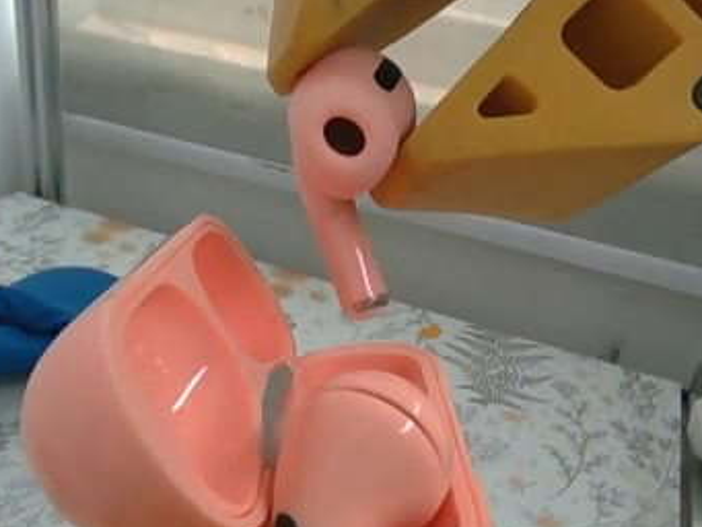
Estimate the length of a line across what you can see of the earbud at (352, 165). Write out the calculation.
True size: about 3.1 cm
Endpoints: (352, 50), (352, 313)
Size in pixels = 313 - 50 = 263 px
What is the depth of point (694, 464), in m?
0.621
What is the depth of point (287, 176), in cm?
88.0
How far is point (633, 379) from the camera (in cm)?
71.0
